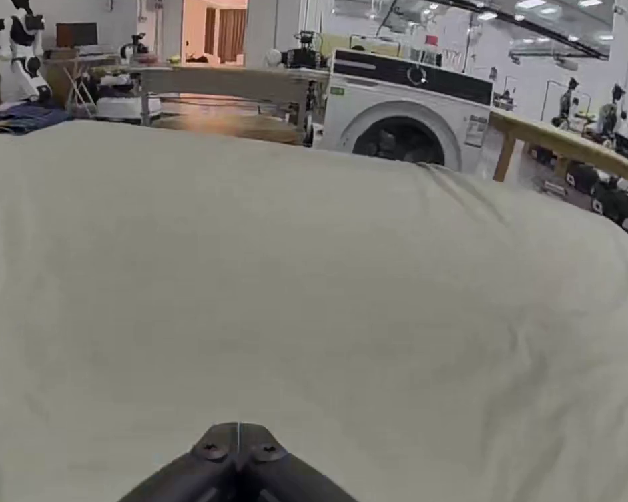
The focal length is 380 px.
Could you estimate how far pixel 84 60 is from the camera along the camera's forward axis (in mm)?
3726

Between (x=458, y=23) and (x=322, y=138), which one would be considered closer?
(x=322, y=138)

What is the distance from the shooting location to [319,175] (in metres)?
0.725

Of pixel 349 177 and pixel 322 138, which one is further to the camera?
pixel 322 138

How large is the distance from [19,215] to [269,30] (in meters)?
6.139

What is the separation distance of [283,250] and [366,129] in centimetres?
102.9

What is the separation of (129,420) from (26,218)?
355 millimetres

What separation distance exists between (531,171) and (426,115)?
14.637 ft

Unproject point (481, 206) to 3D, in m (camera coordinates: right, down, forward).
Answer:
(0.333, -0.087, 0.711)

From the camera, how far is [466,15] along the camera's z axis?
21.717 ft

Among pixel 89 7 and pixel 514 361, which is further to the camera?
pixel 89 7

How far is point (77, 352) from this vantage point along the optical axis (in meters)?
0.237

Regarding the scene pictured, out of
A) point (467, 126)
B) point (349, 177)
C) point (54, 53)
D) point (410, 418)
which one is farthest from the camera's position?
point (54, 53)

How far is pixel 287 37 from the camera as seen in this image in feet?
18.090

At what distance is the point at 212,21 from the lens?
599.1 cm

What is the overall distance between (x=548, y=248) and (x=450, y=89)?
839 millimetres

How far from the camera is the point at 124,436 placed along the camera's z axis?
19.0 centimetres

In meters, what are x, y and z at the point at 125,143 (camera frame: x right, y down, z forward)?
(-0.424, -0.254, 0.772)

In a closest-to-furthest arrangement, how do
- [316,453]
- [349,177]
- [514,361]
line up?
[316,453] < [514,361] < [349,177]

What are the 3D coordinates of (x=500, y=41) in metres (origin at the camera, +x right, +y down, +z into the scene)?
(4.040, -4.236, 6.603)

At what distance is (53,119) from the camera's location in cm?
88.1

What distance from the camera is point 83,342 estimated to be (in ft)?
0.810

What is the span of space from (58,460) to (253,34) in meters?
6.469
